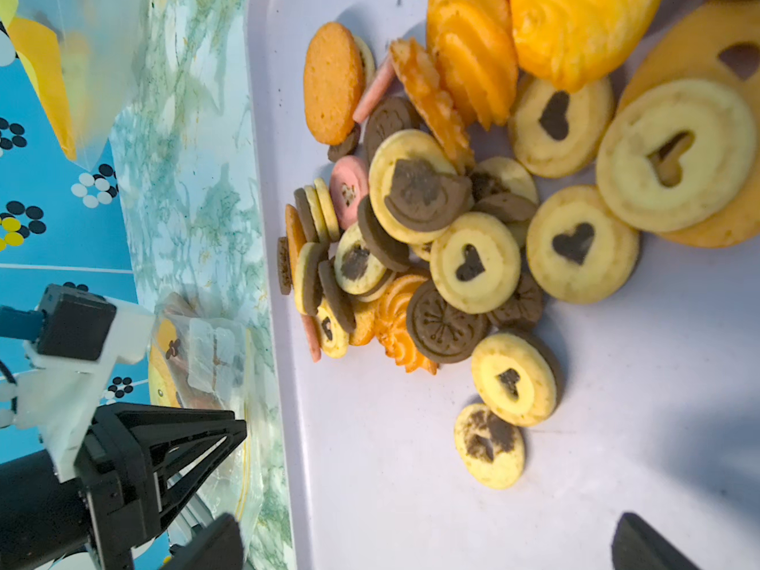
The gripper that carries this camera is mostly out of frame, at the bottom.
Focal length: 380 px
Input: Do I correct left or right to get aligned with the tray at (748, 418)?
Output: Right
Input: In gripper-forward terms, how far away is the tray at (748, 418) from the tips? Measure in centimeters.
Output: 1.3 cm
